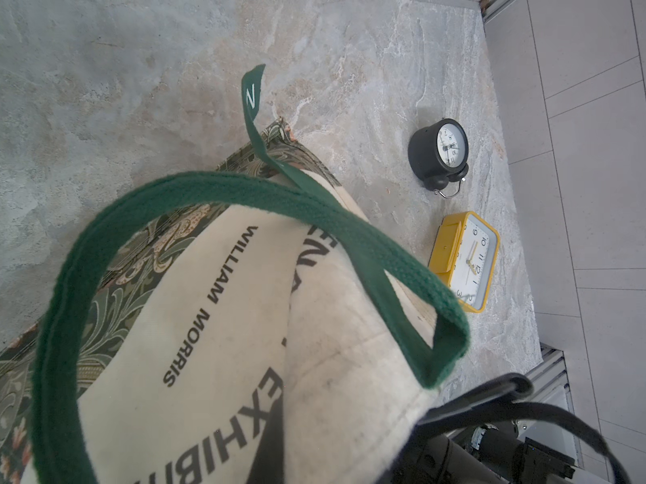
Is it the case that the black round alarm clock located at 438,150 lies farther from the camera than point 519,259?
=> no
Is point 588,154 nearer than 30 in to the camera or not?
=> yes
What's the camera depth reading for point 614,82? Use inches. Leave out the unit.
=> 20.5
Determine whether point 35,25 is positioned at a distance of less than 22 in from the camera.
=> yes
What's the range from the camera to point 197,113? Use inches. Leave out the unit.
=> 12.1
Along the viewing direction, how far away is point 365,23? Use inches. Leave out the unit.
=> 17.6
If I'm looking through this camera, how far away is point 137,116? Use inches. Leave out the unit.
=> 10.9
